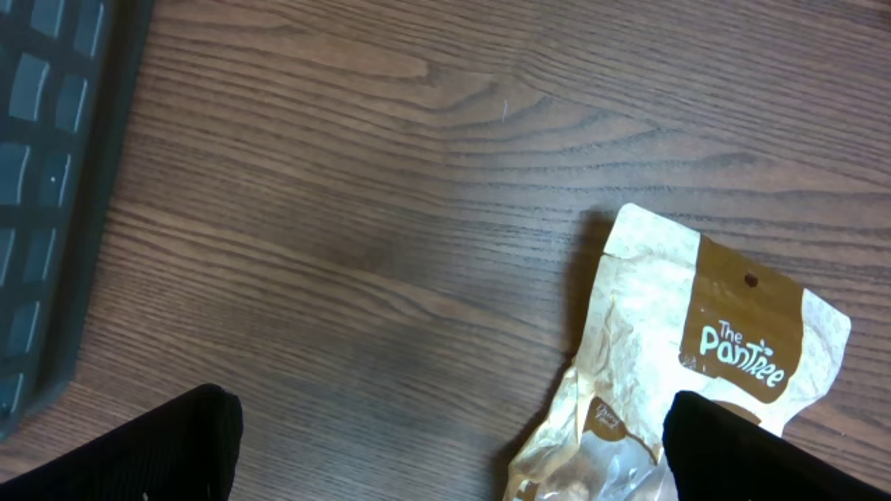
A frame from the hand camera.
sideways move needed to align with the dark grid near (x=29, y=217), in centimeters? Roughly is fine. left by 18
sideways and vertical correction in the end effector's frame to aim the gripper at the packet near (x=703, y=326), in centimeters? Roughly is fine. right by 12, down by 5
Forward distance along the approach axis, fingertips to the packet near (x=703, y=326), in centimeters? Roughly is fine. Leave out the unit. 10
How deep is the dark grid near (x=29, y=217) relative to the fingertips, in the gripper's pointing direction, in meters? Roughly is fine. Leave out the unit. 0.11
